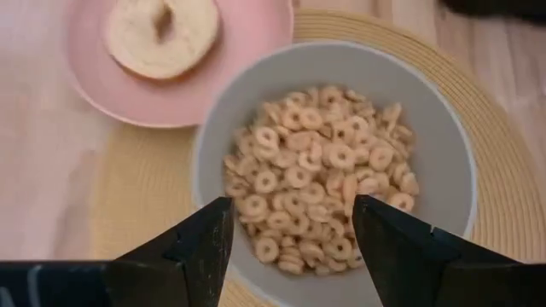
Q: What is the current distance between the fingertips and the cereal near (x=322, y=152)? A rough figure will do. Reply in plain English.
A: My estimate: 3 inches.
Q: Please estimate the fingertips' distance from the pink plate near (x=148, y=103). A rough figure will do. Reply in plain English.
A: About 7 inches.
